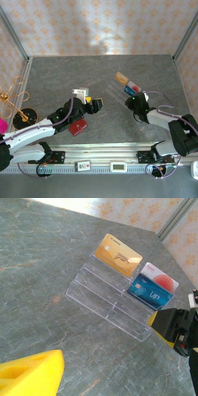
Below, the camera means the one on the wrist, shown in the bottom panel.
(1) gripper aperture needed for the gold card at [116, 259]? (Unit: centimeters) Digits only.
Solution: 5.5
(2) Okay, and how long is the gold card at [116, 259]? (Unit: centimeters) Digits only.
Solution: 9.1
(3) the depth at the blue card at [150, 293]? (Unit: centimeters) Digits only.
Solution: 35.7
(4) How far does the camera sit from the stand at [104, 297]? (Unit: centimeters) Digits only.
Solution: 38.2
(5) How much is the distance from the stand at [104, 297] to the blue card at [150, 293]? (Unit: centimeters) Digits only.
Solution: 10.6
